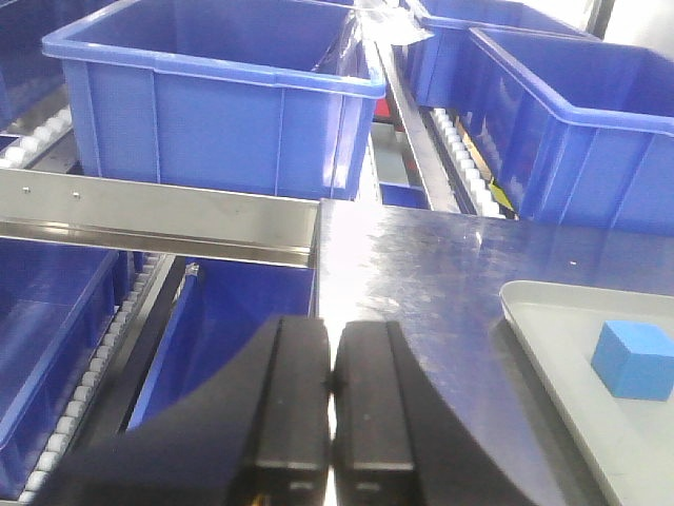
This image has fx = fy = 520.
1. How far away does pixel (166,162) sit from the point where this was shot, in mm? Return JSON.
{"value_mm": 591}
2. For the log: distance between pixel (167,168) and pixel (166,162), in mm? Return JSON.
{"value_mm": 7}
3. Tell me the distance from the viewpoint to pixel (167,168). (in mm) Return JSON.
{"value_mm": 595}
4. Pixel (659,121) is how far from the camera, in mm? Return JSON.
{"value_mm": 547}
5. How far does pixel (401,110) sit from pixel (574,102), in mm? Return JSON.
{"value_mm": 307}
6. What's the straight distance from pixel (454,25) over to pixel (659,121), in mm? Return JSON.
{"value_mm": 478}
